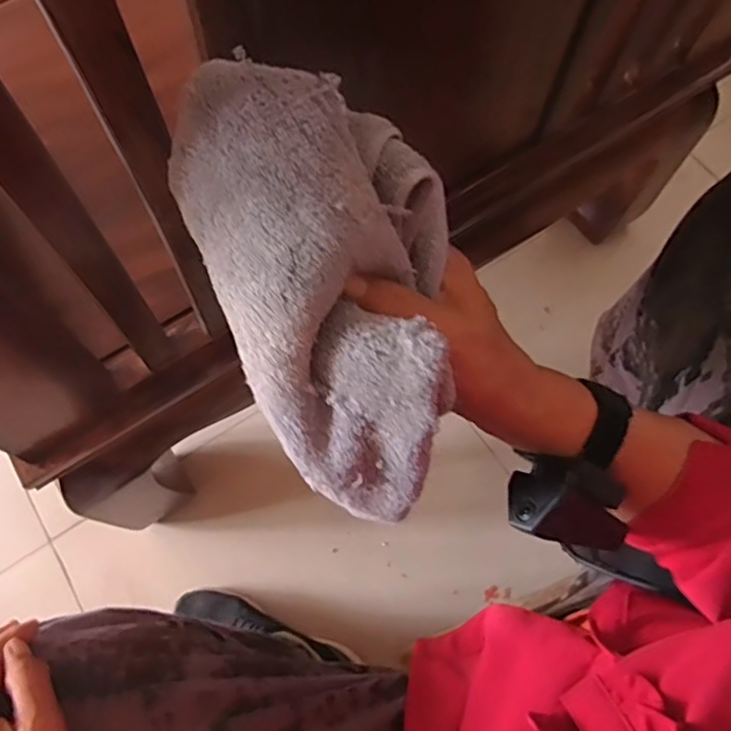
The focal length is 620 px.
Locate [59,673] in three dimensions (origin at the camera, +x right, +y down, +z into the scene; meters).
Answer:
(-0.186, 0.187, 0.357)

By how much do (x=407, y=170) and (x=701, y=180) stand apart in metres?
1.023

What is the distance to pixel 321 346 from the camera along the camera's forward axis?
26.8cm

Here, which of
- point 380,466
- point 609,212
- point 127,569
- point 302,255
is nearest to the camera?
point 302,255

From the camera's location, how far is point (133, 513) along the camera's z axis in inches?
33.59

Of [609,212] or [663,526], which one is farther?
[609,212]

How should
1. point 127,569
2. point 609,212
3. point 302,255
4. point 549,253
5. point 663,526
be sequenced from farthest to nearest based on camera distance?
point 549,253, point 609,212, point 127,569, point 663,526, point 302,255

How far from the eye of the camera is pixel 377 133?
273 millimetres

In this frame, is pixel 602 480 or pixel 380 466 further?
pixel 602 480

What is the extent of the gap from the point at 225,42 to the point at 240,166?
0.101 metres

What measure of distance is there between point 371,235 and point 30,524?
84.2 cm

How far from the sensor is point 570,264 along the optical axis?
117.1 cm

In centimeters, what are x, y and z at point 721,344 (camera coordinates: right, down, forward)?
(25.8, -1.5, 47.2)

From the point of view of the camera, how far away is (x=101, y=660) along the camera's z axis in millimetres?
381

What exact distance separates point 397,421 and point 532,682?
232mm

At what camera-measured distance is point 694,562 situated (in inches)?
14.70

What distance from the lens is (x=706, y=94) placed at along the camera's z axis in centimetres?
80.5

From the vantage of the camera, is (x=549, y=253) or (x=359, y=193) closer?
(x=359, y=193)

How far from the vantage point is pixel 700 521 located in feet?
1.199

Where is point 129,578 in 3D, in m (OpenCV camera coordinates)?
(-0.338, 0.304, 0.851)

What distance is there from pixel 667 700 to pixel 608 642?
0.089 m

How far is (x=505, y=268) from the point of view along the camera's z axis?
120.4cm

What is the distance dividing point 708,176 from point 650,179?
0.806 feet
